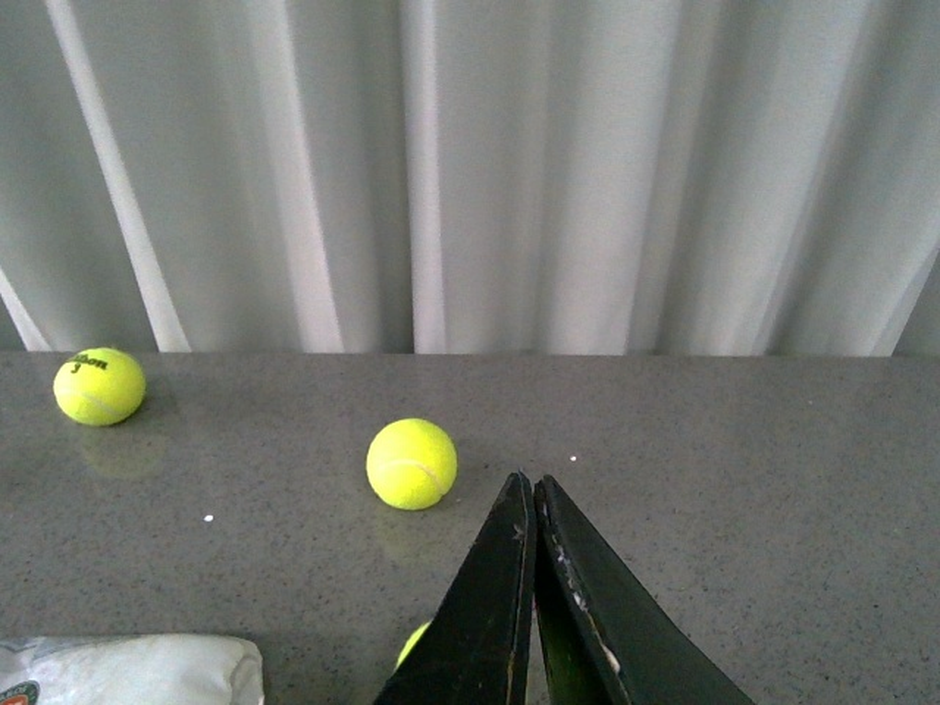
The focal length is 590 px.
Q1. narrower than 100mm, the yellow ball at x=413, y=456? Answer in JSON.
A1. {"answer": true}

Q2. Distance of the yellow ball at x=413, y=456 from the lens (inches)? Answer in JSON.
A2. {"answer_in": 16.4}

